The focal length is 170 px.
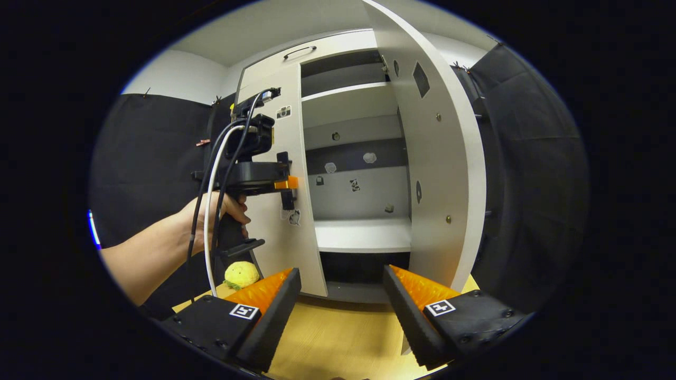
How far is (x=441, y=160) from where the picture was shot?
0.397 ft

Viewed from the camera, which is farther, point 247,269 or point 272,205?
point 247,269

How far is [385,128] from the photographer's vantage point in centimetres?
48.7

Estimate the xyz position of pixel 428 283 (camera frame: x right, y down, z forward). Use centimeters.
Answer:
(6.6, 7.6, 9.7)

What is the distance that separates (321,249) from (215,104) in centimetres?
114.9

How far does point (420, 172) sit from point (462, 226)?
132mm

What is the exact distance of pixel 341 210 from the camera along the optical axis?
0.587 metres

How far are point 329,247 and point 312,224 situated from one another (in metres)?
0.094

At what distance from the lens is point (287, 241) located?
0.351 m

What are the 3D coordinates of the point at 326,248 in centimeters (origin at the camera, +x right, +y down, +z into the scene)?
(-3.0, 14.4, 37.3)

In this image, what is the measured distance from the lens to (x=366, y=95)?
13.19 inches

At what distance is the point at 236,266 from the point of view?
478 mm

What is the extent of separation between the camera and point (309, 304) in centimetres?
45.1

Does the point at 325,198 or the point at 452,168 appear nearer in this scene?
the point at 452,168

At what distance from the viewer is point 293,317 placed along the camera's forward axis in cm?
37.8

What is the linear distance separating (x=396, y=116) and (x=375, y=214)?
37.1 centimetres

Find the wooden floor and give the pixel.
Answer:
(338, 338)

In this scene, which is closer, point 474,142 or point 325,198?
point 474,142
